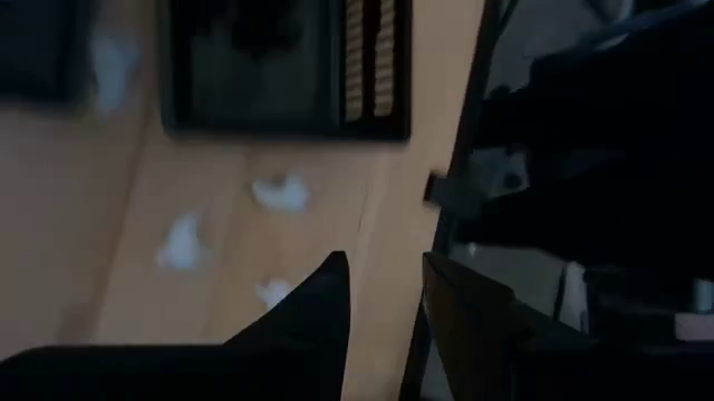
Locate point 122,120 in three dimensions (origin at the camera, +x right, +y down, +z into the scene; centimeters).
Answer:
(-11.0, -3.9, 16.6)

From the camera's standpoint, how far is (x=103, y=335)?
0.554 ft

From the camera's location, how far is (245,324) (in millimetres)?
205

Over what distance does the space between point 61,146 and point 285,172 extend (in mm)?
102

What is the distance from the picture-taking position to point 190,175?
18.3 cm

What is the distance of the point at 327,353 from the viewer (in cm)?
6.2

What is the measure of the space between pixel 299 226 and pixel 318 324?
159mm

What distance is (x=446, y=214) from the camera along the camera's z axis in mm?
279

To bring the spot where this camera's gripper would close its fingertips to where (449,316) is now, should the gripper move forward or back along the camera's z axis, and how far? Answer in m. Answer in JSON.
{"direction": "back", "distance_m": 0.029}

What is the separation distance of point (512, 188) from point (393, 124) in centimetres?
17.5

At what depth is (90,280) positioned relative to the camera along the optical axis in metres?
0.165

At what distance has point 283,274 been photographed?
215 millimetres

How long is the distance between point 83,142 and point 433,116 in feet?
0.696

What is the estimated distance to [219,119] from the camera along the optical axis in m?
0.187

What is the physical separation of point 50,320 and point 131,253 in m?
0.041

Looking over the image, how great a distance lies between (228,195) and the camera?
194mm

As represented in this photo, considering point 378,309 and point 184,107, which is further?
point 378,309

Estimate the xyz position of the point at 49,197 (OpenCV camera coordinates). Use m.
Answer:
(-0.134, -0.003, 0.154)

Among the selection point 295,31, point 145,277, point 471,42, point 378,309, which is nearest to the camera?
point 145,277

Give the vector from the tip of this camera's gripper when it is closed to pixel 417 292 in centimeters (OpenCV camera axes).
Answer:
(3.4, 4.8, 16.4)

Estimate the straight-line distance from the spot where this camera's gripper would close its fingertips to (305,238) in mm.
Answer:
119

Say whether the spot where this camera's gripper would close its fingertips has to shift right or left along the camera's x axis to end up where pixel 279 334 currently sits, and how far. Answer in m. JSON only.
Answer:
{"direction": "left", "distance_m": 0.023}

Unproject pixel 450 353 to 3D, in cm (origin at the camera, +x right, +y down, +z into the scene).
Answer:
(2.0, 3.4, 8.1)

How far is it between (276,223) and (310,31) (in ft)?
0.372

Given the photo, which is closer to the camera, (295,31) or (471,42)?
(295,31)

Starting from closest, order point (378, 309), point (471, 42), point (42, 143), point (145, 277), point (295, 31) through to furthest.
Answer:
point (42, 143)
point (145, 277)
point (295, 31)
point (378, 309)
point (471, 42)

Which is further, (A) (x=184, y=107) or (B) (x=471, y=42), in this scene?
(B) (x=471, y=42)
